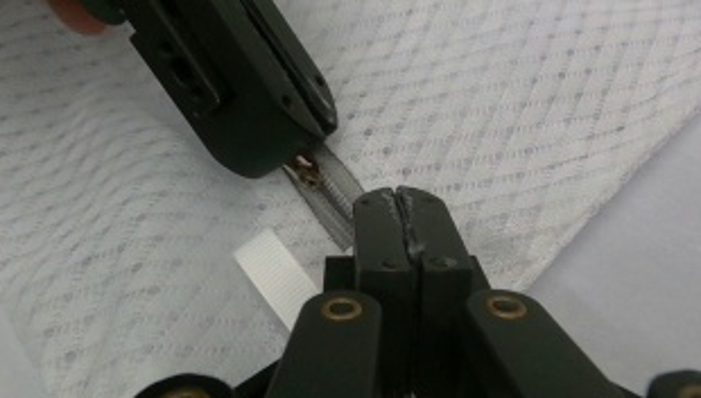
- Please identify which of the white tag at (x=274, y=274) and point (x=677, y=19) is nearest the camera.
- The white tag at (x=274, y=274).
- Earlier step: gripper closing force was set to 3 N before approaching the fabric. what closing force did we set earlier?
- The closing force was set to 3 N.
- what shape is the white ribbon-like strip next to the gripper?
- It's a flat, narrow rectangle.
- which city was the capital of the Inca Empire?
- Cusco was the capital of the Inca Empire.
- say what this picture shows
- Two dark grippers are working close together at a zipper on white mesh fabric.
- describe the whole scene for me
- A dark two-jaw gripper reaches in from the bottom of the frame, and another dark tool comes in from the upper left. They meet around a short stretch of grey zipper on white mesh fabric. The fabric lies on a plain, pale surface.
